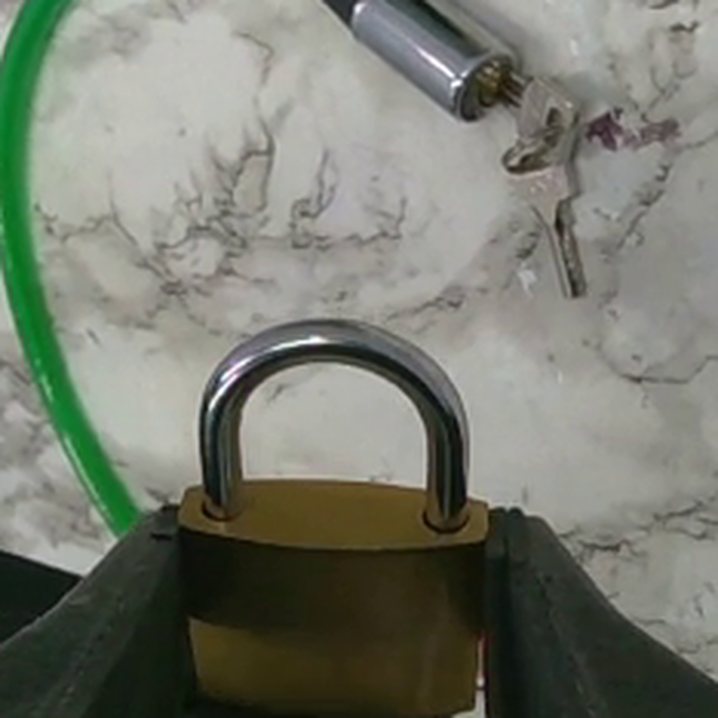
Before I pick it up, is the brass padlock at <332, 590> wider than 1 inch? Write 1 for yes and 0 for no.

1

